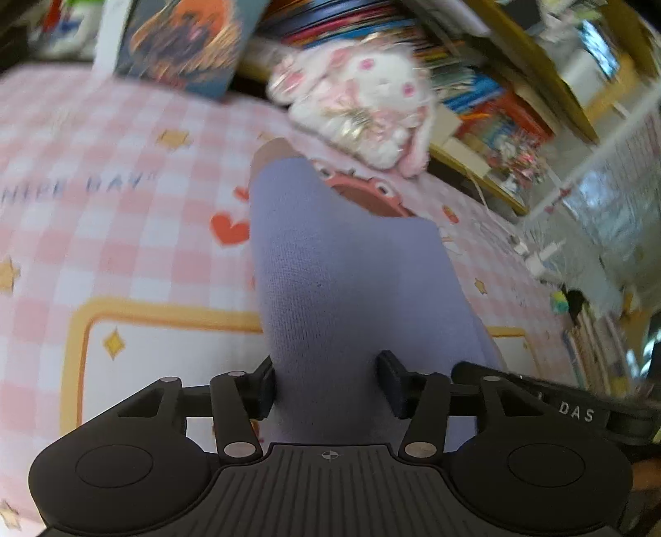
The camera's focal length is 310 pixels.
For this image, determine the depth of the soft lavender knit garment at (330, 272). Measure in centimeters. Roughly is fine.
14
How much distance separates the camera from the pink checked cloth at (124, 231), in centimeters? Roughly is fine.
16
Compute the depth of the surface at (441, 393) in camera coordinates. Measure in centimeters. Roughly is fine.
9
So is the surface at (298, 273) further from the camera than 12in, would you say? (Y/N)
N
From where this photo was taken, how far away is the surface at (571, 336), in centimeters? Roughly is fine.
46
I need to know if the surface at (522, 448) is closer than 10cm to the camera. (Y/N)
Y
